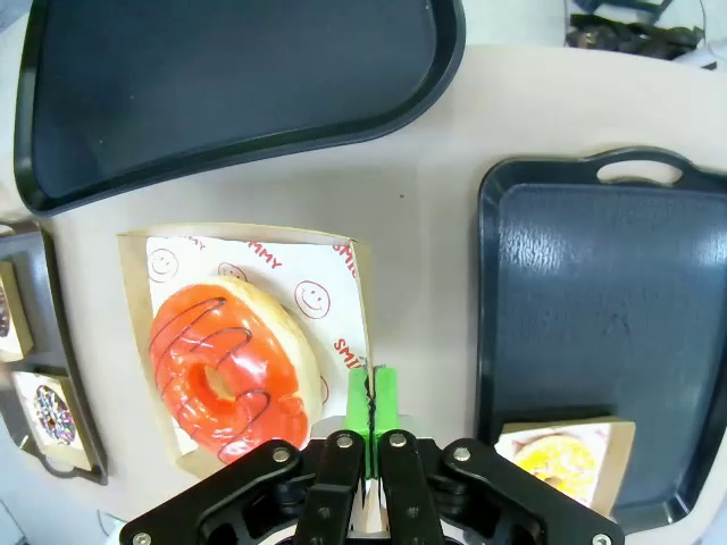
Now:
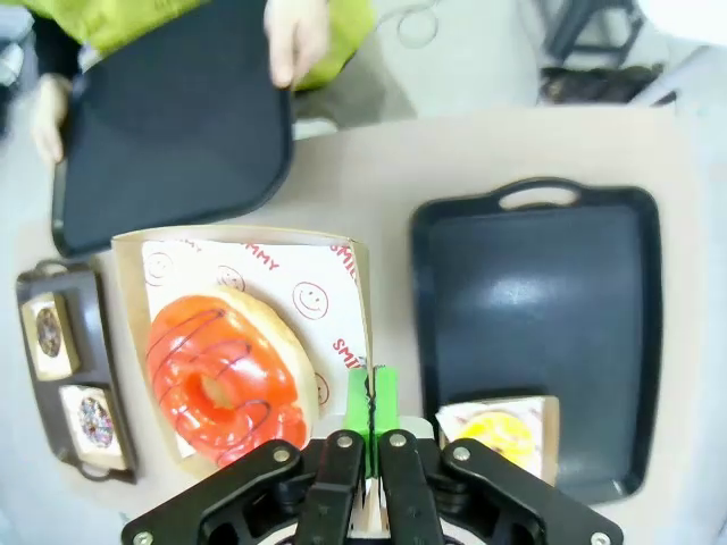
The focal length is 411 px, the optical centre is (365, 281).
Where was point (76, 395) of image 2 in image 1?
[31, 382]
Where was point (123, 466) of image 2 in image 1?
[88, 464]
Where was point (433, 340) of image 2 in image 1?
[491, 343]
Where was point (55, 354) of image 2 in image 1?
[4, 333]
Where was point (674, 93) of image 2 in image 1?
[715, 63]
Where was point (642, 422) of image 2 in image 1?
[701, 442]
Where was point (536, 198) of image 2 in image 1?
[632, 171]
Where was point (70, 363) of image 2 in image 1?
[21, 344]
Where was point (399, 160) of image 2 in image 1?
[462, 96]
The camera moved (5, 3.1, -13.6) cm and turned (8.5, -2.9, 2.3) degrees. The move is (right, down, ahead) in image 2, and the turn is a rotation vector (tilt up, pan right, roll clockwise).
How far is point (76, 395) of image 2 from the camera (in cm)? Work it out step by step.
In image 1: (31, 382)
Lens distortion: too large to triangulate
Estimated depth ≈ 56.9 cm
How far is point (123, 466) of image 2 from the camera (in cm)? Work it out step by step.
In image 1: (88, 464)
Lens distortion: too large to triangulate
Estimated depth ≈ 56.1 cm
